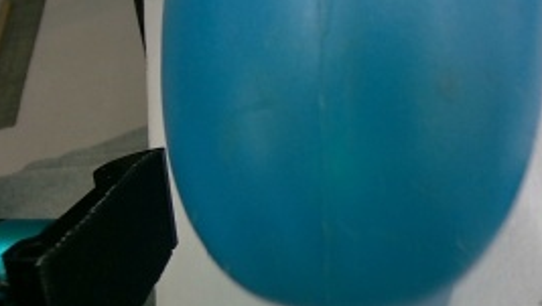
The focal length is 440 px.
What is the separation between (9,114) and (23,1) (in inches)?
18.64

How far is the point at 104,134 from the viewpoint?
1.117 m

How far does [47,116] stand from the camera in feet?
3.936

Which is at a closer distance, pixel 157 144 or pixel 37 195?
pixel 157 144

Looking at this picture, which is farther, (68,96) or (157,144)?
(68,96)

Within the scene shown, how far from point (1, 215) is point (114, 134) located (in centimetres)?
79.9

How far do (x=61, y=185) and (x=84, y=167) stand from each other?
2.0 centimetres

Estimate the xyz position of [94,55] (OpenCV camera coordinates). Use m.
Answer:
(-0.482, -0.271, 1.281)

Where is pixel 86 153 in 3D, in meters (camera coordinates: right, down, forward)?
(-0.145, 0.000, 0.374)

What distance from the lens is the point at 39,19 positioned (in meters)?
1.422

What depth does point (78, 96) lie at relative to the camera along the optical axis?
1.212m

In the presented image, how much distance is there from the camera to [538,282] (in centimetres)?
17.2

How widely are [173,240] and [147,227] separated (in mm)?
12

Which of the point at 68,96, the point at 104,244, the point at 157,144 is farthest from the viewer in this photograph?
the point at 68,96

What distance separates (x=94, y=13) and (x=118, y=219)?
4.786 ft

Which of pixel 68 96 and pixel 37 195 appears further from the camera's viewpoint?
pixel 68 96

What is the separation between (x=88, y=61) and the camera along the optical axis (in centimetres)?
127.4

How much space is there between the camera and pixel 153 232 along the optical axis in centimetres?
9.1

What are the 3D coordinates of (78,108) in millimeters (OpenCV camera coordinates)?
(-483, -115, 1188)

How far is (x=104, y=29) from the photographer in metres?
1.330

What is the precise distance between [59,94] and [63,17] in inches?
12.50

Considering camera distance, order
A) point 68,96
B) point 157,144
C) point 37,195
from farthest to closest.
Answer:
point 68,96 → point 37,195 → point 157,144

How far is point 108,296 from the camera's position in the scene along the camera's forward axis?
0.250ft
